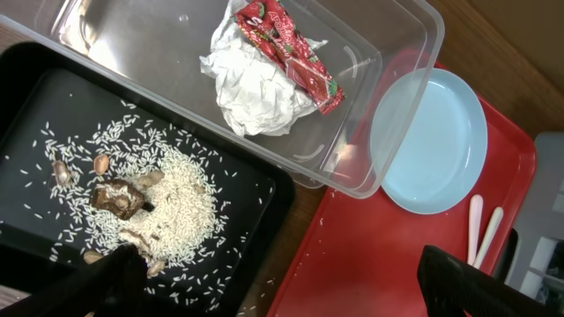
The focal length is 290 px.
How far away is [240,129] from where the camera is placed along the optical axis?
0.275 meters

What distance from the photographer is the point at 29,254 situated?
0.259 meters

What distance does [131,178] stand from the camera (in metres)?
0.281

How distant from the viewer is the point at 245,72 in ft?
0.903

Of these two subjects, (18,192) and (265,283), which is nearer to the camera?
(18,192)

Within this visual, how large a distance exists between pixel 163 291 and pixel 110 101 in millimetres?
199

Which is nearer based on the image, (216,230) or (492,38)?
(216,230)

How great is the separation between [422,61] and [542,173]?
32.3 cm

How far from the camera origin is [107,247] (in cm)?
27.7

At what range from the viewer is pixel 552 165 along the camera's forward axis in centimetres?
41.6

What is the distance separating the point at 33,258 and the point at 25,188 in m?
0.065

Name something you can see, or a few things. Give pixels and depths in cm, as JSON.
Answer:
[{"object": "red-and-white wrapper", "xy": [291, 48], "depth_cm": 29.2}]

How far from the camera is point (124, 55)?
0.273m

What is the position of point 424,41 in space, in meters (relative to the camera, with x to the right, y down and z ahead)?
(0.134, -0.111, 0.269)

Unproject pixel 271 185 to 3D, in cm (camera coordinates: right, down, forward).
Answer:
(-1.2, 2.9, 32.2)

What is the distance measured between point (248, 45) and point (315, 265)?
0.259 m

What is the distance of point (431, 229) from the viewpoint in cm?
39.4

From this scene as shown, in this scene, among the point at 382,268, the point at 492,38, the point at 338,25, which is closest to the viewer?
the point at 338,25
